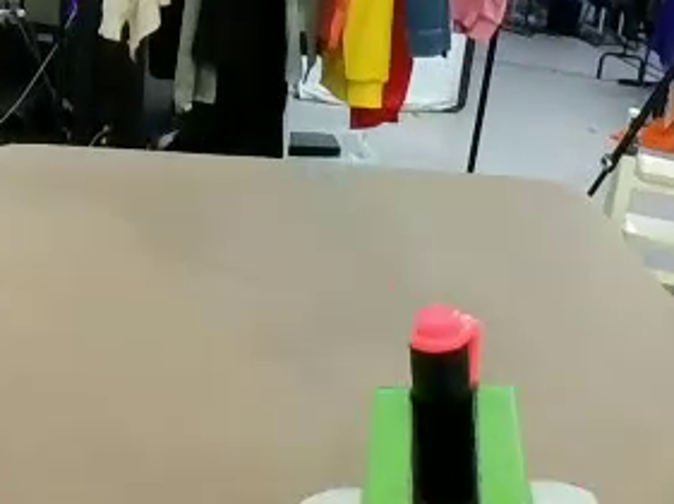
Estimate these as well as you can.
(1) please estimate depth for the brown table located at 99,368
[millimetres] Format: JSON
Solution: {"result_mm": 504}
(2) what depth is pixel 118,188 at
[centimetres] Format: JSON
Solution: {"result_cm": 75.0}
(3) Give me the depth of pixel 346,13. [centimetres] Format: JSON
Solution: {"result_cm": 174.3}
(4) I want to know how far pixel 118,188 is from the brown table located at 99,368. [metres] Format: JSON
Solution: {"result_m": 0.279}
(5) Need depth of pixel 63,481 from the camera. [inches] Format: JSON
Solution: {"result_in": 16.2}
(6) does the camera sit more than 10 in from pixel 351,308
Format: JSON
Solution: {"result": true}
